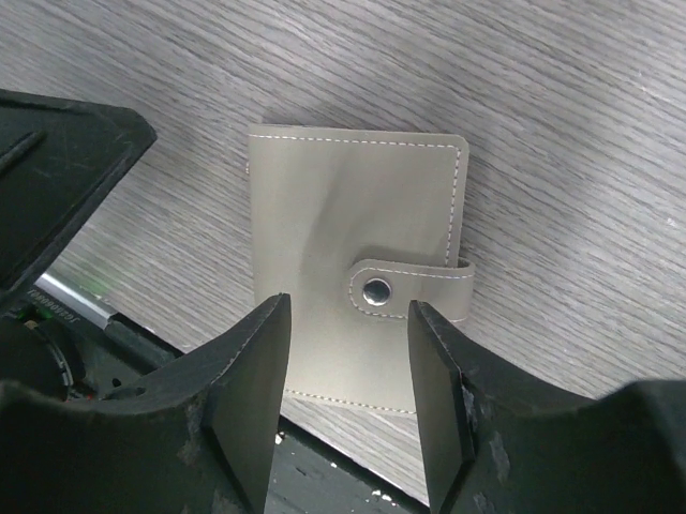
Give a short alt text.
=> Gripper over a beige snap-closure case
Compute the depth of the point at (x=250, y=59) in camera coordinates. I need it in millimetres. Roughly is fine.
=> 169
Which is the closer of the two, the point at (x=288, y=283) or the point at (x=665, y=154)?
=> point at (x=665, y=154)
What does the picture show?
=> A beige stitched wallet-like case with a snap strap lies on a grey wood-grain surface, with black gripper fingers in front of it and other dark equipment at the left.
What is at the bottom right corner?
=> It is one of the gripper's black fingers.
What's the depth of the card holder at (x=358, y=225) in this frame, in millimetres? Roughly is fine.
=> 158
How far is the point at (x=20, y=66) from me, looking through this camera, in millimetres? Roughly is fine.
=> 203
